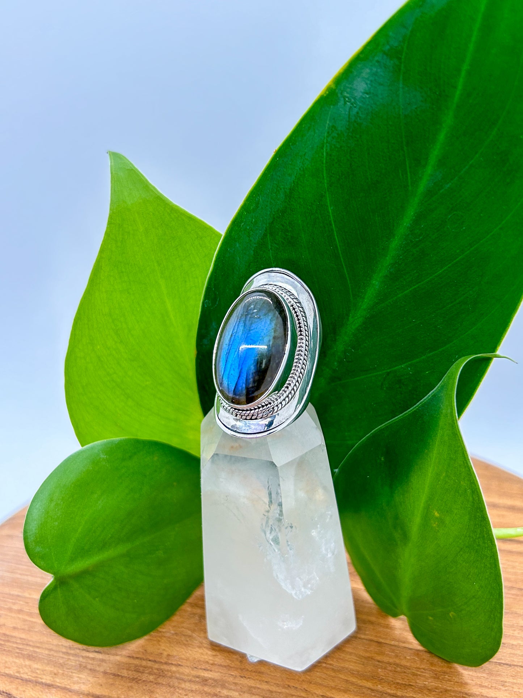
Q1. how long is the oval labradorite stone located at 252,347
(in millimetres)
A1. 25

Q2. how long is the silver bezel located at 302,361
(in millimetres)
A2. 36

Q3. how long is the labradorite ring located at 266,355
(in millimetres)
A3. 37

Q4. Looking at the picture, what's the actual width of the silver bezel located at 302,361, in millimetres?
A4. 23

Q5. Estimate the distance between the camera and the twisted rope silver detail located at 295,370. (in millimetres)
A5. 211

